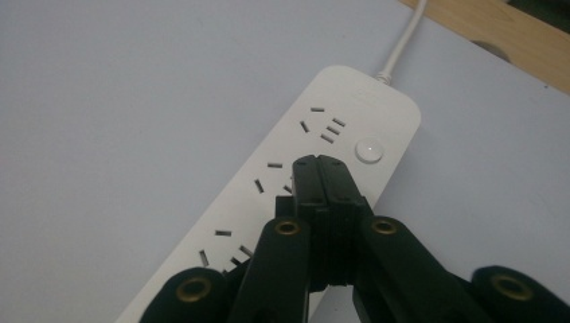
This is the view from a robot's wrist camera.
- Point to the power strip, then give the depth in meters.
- x=260, y=213, 0.141 m
